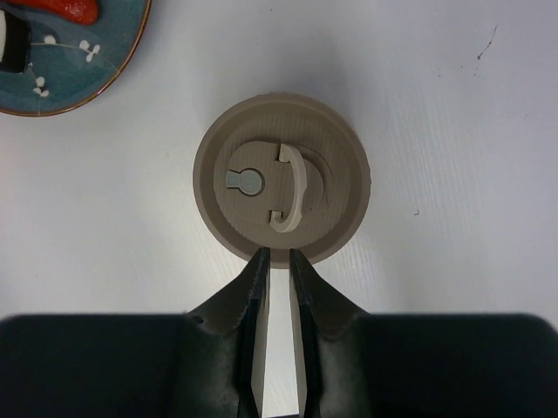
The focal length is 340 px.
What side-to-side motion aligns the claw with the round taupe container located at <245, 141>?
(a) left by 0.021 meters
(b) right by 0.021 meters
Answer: a
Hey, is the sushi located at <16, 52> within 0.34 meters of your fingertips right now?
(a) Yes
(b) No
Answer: a
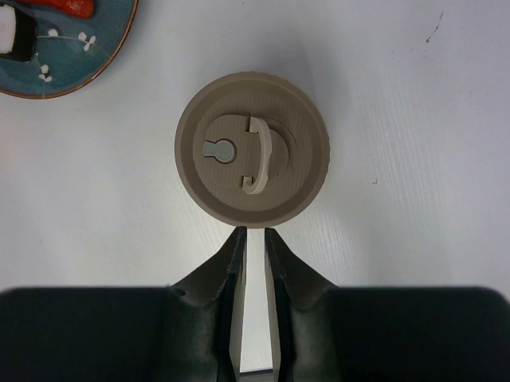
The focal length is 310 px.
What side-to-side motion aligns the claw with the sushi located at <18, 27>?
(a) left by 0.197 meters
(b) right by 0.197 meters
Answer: a
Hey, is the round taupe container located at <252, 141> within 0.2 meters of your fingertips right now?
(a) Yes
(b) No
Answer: a
